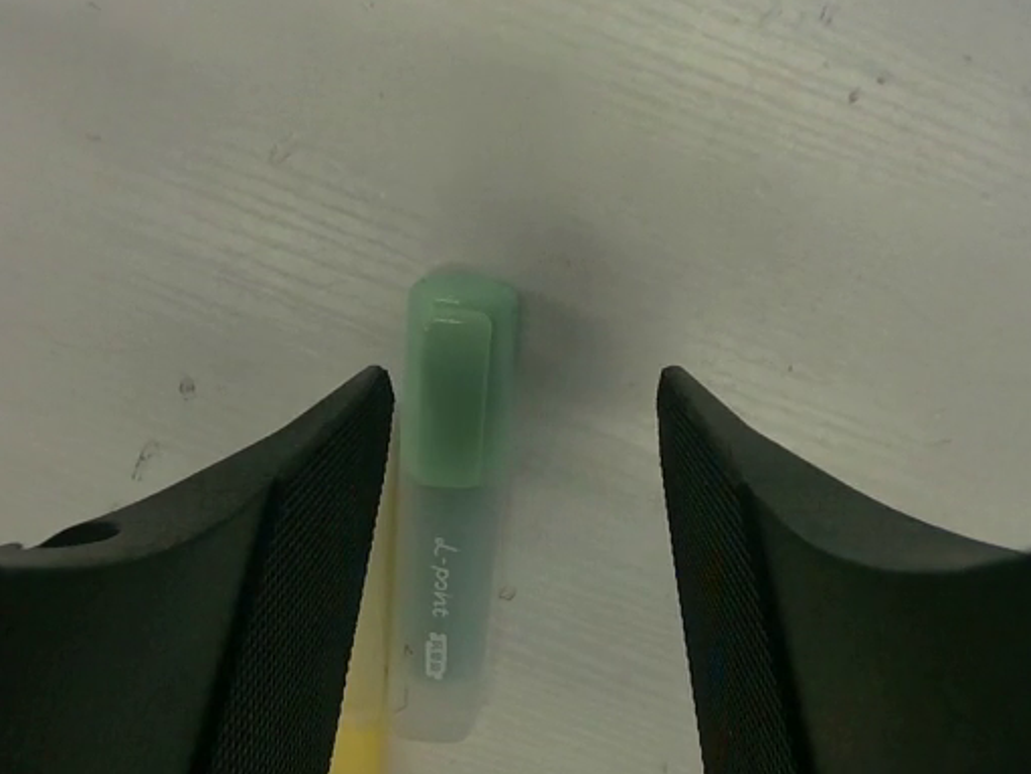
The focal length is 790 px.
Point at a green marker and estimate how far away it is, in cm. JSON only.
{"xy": [461, 316], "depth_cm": 16.7}
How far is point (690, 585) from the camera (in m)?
0.12
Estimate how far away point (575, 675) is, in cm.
20.3
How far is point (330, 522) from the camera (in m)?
0.11
